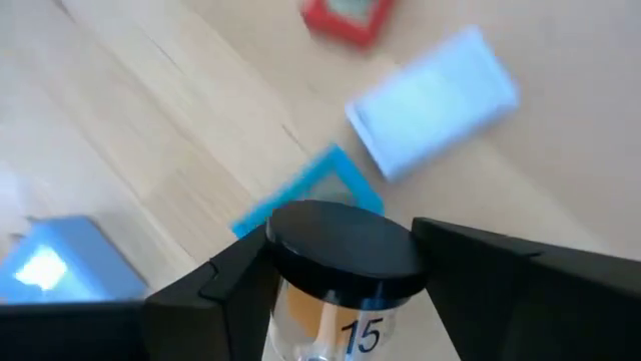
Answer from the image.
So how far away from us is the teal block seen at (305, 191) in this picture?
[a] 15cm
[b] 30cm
[a] 15cm
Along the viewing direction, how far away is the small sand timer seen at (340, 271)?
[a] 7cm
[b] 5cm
[a] 7cm
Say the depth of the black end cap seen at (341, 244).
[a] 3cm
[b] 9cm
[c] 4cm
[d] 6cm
[b] 9cm
